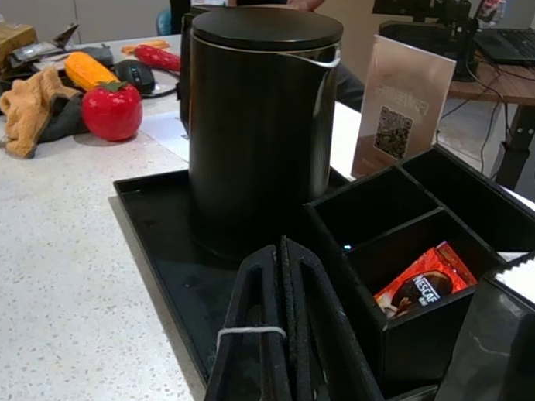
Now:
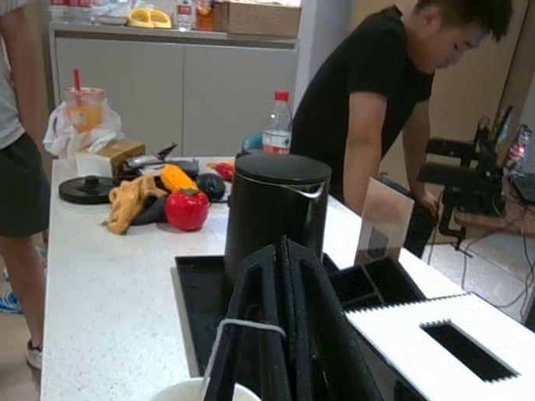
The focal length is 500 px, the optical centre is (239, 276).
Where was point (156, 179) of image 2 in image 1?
[61, 73]
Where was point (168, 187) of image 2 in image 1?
[79, 84]
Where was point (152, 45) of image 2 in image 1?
out of view
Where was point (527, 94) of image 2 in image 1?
out of view
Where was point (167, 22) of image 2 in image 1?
out of view
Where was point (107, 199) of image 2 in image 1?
out of view
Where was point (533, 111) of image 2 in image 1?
out of view
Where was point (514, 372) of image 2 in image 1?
out of view
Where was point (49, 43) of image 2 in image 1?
out of view
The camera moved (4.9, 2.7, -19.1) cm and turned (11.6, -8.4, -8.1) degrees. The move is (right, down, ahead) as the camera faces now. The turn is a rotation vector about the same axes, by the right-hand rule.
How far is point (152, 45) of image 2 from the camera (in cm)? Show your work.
In image 1: out of view, so can't triangulate
Estimated depth ~ 211.4 cm
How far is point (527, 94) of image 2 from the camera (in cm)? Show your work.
In image 1: out of view, so can't triangulate
Estimated depth ~ 275.8 cm
